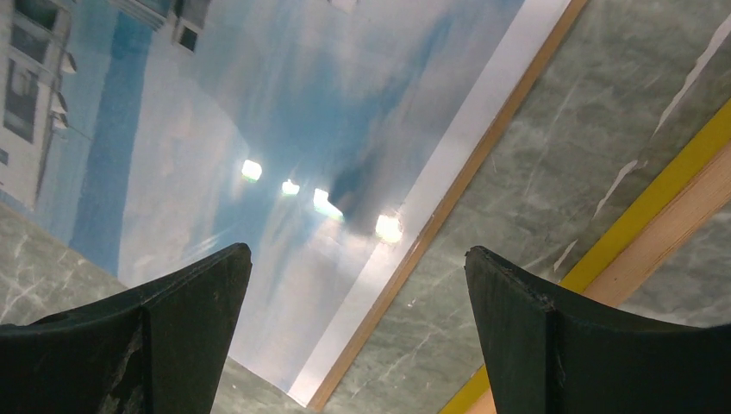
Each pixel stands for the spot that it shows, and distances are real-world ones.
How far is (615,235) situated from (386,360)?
134 millimetres

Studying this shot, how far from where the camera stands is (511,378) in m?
0.101

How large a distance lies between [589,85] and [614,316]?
0.110 m

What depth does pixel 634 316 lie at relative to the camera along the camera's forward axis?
0.076 meters

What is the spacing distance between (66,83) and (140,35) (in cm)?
6.2

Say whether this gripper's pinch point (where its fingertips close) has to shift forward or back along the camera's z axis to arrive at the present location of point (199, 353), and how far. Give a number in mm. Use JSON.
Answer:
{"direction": "back", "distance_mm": 43}

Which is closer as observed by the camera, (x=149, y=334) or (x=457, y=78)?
(x=149, y=334)

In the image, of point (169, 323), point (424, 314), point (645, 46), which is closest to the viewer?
point (169, 323)

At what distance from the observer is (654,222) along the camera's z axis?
0.157 metres

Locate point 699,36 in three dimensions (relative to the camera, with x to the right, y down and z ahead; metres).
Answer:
(0.120, -0.062, 0.136)

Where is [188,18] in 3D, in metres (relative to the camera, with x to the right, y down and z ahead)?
(-0.090, -0.092, 0.182)

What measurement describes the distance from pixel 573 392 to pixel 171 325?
0.295 ft

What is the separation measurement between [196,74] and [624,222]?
0.213m

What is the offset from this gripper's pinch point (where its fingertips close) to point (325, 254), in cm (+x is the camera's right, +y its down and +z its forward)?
(-1.9, 0.7, 5.1)

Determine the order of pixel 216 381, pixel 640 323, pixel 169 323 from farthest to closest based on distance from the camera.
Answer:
pixel 216 381, pixel 169 323, pixel 640 323

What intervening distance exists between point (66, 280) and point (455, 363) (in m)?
0.276

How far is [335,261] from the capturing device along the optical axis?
0.200m

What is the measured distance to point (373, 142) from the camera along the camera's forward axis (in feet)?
0.577

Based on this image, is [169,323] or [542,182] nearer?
[169,323]

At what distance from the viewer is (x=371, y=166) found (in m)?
0.180

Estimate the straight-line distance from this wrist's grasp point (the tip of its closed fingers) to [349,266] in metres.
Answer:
0.051

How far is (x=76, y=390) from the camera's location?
0.205 feet

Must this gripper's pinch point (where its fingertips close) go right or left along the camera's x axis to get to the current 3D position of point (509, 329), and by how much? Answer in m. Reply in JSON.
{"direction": "right", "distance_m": 0.043}

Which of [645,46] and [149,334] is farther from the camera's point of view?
[645,46]

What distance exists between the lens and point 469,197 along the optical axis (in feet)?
0.574

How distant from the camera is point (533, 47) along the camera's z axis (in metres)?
0.147

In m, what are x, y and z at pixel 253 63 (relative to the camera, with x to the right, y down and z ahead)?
(-0.058, -0.068, 0.180)
